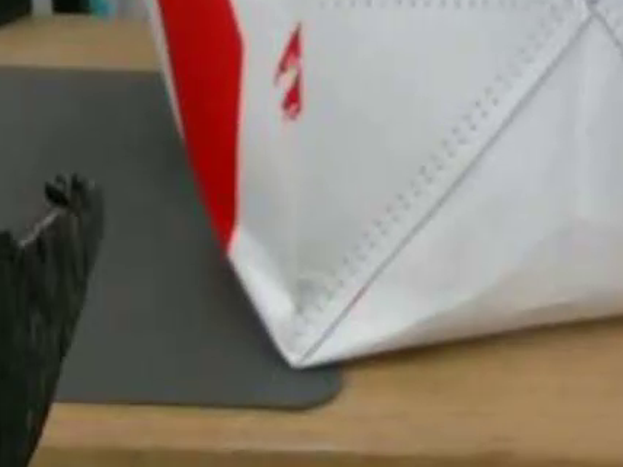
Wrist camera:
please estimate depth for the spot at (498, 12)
0.221 m.
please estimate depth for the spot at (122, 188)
0.381 m.
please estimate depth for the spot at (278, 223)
0.234 m.
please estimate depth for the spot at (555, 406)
0.222 m.
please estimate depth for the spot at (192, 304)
0.277 m.
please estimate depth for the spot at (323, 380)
0.233 m.
